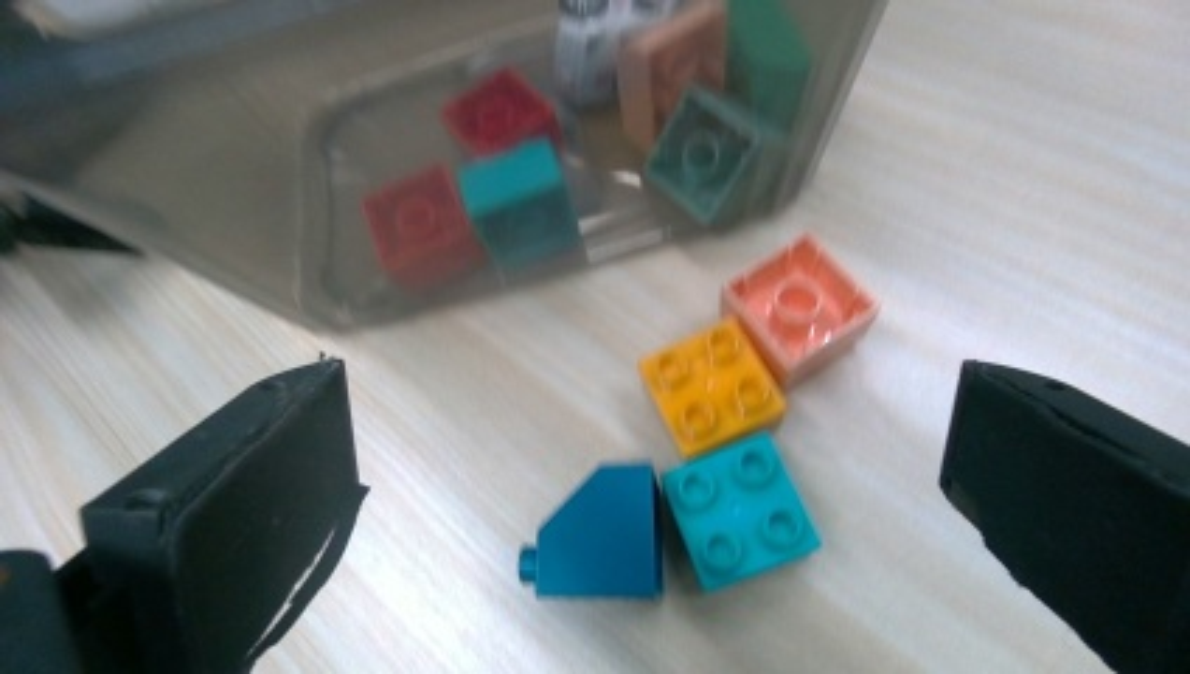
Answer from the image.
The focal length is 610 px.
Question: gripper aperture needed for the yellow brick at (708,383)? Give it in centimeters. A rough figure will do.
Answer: 3 cm

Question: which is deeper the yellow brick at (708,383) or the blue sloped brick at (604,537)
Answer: the yellow brick

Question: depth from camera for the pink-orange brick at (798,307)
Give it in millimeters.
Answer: 177 mm

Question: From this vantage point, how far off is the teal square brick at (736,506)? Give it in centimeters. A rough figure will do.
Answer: 16 cm

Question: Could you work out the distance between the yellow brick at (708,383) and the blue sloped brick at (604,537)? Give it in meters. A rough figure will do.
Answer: 0.05 m

